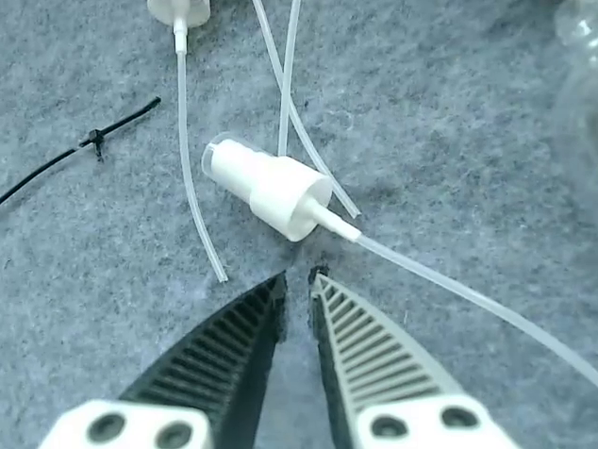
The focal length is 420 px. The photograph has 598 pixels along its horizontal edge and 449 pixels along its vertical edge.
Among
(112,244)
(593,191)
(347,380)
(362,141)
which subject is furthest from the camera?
(112,244)

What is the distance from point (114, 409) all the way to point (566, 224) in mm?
121

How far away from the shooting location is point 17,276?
0.195 meters

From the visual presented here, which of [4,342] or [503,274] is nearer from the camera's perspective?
[503,274]

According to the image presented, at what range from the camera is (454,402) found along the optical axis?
0.256ft

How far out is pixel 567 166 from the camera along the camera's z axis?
0.121 meters

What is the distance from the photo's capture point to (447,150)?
0.133 meters

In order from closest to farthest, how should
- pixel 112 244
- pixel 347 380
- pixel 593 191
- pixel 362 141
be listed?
pixel 347 380, pixel 593 191, pixel 362 141, pixel 112 244

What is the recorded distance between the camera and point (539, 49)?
127mm

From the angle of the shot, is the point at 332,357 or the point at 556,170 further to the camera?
the point at 556,170

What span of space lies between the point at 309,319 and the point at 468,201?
0.063m

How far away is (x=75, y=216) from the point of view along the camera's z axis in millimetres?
186

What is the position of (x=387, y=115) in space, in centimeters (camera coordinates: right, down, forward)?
(2.9, -3.6, 14.1)

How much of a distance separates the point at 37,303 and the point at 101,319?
0.038 m

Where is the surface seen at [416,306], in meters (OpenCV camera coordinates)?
(0.036, 0.025, 0.132)

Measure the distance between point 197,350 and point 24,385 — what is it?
0.449 feet

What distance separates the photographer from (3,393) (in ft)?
0.625

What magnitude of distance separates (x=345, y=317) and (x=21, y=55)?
0.208m

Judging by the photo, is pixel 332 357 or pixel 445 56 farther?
pixel 445 56

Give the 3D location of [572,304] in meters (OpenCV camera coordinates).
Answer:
(0.075, 0.022, 0.118)

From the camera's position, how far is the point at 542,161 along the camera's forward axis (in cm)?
12.4

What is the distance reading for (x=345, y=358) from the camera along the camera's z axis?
96mm

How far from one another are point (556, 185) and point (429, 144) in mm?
37
